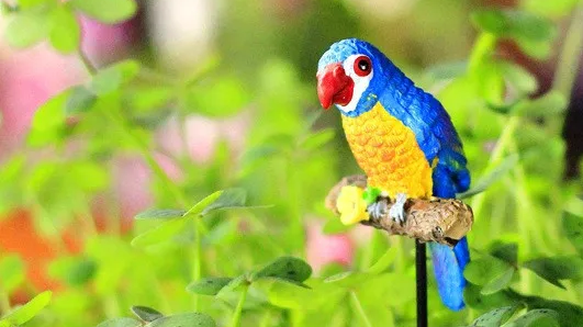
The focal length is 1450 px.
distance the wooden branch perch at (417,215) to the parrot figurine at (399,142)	0.8 in
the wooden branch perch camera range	12.8 in
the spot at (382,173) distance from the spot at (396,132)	0.4 in
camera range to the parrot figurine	13.3 in
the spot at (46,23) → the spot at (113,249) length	2.7 in
